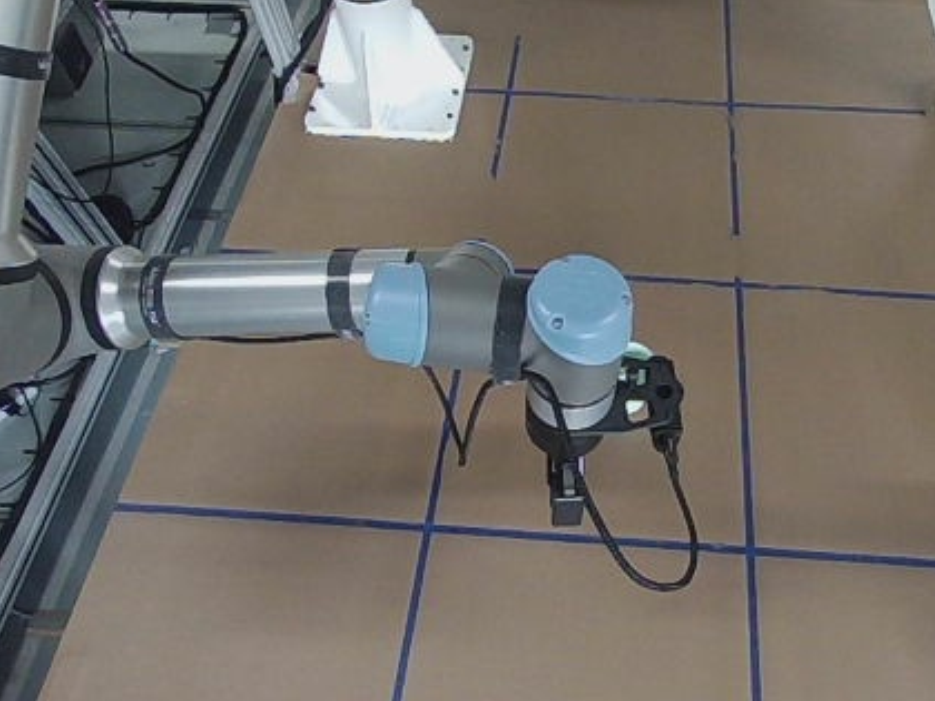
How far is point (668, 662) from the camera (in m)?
0.93
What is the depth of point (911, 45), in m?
1.56
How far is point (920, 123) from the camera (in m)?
1.44
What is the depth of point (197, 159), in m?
2.41
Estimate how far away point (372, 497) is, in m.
1.04
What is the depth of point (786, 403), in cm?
112.4
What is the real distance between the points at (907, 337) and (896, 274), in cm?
11.6
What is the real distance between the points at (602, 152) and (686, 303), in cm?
33.5
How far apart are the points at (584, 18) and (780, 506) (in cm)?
102.3
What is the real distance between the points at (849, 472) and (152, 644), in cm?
86.7
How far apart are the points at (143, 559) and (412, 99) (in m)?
0.83
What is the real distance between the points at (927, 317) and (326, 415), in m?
0.87
